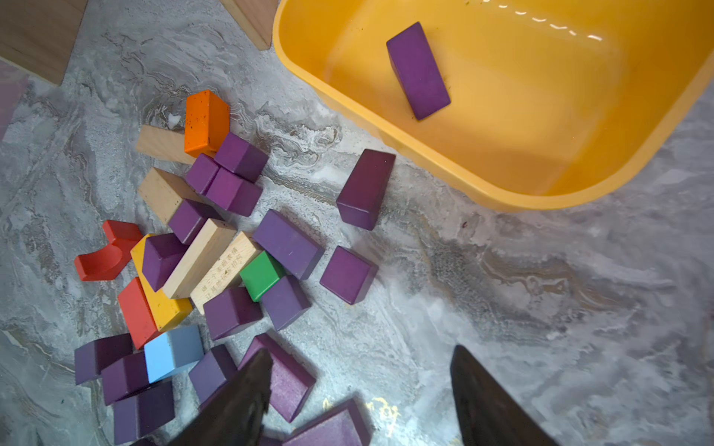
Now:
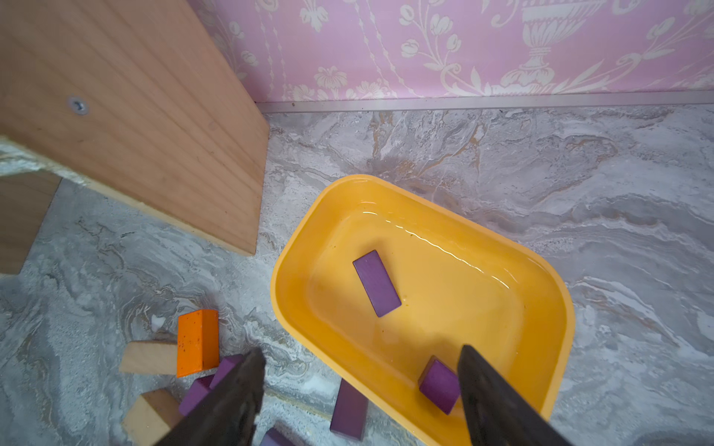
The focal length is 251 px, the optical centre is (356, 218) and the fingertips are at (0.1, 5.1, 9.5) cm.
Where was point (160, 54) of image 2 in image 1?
out of view
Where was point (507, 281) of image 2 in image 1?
[611, 37]
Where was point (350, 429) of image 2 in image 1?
[363, 199]
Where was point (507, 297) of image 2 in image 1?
[605, 65]
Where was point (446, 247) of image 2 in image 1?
[522, 5]
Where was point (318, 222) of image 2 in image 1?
out of view
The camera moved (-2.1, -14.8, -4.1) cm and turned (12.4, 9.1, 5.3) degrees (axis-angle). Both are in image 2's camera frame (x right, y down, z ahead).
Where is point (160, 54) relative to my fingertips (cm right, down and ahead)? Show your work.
Match in image 1: out of view, so can't triangulate
Estimated depth: about 21.0 cm
Right of the camera: about -16.5 cm
Down from the camera: about -12.8 cm
Offset = (right, down, depth) - fingertips = (-16.5, -12.8, 21.0) - (0.1, 5.1, 9.5) = (-16.6, -17.9, 11.5) cm
Would the fingertips close on that exact spot? no
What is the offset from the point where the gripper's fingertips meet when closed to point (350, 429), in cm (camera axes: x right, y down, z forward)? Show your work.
Match in image 1: (363, 199)
Lens distortion: small, but non-square pixels can throw off triangulation
Estimated depth: about 22.8 cm
Right of the camera: about -0.5 cm
Down from the camera: about 17.9 cm
Offset = (right, down, depth) - fingertips = (-0.5, 17.9, 22.8) - (0.1, 5.1, 9.5) = (-0.6, 12.8, 13.3) cm
Would the fingertips close on that exact spot? no
